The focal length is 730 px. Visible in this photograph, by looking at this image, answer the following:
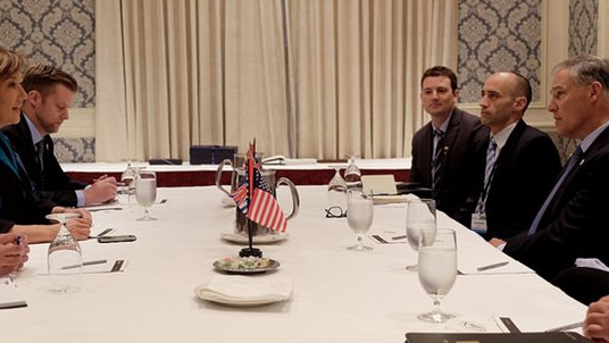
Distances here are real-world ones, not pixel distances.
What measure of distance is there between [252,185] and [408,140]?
166 inches

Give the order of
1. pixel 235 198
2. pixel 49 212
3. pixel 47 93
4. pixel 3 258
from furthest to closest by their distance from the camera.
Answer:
1. pixel 47 93
2. pixel 49 212
3. pixel 235 198
4. pixel 3 258

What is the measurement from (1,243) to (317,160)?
4.42m

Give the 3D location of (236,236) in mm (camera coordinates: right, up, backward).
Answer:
(-214, -207, -2299)

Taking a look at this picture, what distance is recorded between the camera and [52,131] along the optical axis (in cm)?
358

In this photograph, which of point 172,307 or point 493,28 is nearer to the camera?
point 172,307

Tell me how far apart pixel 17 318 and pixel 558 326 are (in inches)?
41.8

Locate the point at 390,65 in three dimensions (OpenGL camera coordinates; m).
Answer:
(0.71, 0.88, -6.05)

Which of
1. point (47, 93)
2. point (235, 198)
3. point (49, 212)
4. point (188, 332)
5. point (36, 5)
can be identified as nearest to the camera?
point (188, 332)

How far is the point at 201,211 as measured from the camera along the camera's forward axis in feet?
9.76

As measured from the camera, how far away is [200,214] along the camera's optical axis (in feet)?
9.55

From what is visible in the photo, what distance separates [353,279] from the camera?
1.81 metres

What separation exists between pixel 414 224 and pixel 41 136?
7.62 ft

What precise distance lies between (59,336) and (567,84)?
2398 mm

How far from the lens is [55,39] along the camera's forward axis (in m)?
5.95

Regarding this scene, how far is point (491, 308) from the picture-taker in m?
1.54

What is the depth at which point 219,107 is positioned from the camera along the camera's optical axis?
6044mm

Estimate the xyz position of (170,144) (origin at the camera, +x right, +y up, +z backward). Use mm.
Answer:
(-1119, 224, -6063)

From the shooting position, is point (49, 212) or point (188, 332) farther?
point (49, 212)

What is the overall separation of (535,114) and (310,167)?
1972 millimetres

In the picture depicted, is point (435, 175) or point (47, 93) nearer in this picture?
point (47, 93)

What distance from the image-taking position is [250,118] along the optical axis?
19.8 feet

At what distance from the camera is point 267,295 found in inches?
60.2
